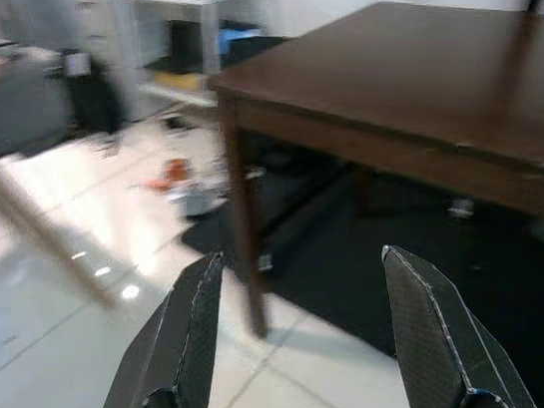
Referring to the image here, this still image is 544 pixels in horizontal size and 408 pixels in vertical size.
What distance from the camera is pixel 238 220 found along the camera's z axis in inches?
29.01

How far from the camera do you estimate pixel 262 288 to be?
84.7 centimetres

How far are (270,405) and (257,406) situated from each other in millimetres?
28

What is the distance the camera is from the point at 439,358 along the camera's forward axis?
77 mm

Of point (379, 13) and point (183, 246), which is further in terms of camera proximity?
point (183, 246)

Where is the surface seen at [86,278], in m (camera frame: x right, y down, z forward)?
(-0.457, 0.185, 0.992)

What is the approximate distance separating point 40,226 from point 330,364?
0.72m

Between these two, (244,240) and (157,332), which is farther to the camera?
(244,240)

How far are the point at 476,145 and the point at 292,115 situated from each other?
0.23 metres

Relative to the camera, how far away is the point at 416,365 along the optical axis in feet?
0.27

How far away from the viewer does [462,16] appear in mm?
845

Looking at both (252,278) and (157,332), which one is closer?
(157,332)

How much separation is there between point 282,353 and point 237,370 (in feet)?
0.37

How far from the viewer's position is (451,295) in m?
0.08

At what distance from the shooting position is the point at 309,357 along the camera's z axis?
920 millimetres

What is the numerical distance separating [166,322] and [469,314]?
63mm

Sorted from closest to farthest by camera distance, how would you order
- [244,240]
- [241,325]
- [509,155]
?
[509,155], [244,240], [241,325]

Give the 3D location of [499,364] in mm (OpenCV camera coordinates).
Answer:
(38, 27, 68)

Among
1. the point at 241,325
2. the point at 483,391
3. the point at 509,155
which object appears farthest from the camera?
the point at 241,325

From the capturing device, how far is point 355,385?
0.86 metres

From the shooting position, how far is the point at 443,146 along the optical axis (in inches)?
16.84

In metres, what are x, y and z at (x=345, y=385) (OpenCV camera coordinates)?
(0.157, 0.389, 0.861)

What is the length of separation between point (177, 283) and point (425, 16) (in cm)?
92.8
